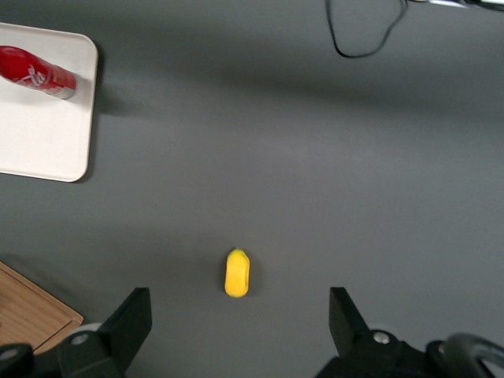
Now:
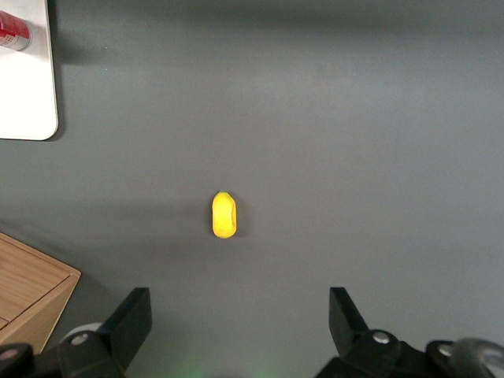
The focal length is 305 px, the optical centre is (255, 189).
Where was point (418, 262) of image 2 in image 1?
hidden
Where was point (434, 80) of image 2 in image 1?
[453, 158]
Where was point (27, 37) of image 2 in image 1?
[73, 88]
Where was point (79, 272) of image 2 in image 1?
[81, 318]
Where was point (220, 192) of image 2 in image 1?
[236, 249]
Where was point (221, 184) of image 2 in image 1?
[237, 241]
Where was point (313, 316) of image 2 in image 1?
out of view
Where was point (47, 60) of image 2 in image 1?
[88, 109]
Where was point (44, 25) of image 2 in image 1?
[91, 79]
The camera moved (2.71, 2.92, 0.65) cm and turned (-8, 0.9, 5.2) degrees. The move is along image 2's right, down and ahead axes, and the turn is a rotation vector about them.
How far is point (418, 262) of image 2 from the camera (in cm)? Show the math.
Same point in image 1: hidden, so can't triangulate
Depth by eye ≈ 63.0 cm
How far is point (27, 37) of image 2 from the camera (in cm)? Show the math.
Same point in image 1: (73, 88)
Lens distortion: small
Corrected for the turn = (73, 88) rotated by (8, -0.9, -5.2) degrees = (45, 56)
Parallax in y = 56 − 37 = 19 px
Pixels from centre = 56 − 189 = -133 px
Depth = (focal length × move down − pixels from centre × move ahead) / parallax = (305 × 2.92 − (-133) × 0.65) / 19 = (890.6 − (-86.45)) / 19 = 977.05 / 19 = 51.4 cm
